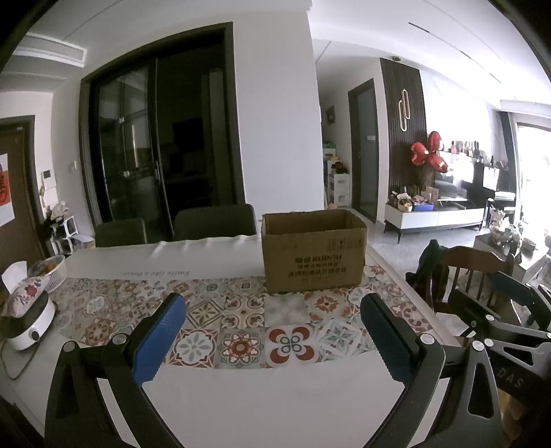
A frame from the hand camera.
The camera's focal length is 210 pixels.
<question>Is the cardboard box near <313, 257> more in the foreground than the point at <143, 233>? Reply YES or NO.</question>
<answer>YES</answer>
<question>Along the viewing direction, how far away is the patterned tile-print cloth near <237, 324>? (in cm) Digits only.</question>
<answer>40.2</answer>
<question>How far into the scene is the point at <384, 131>, counting from the camera? (in cm) Digits only.</question>
<answer>218.1</answer>
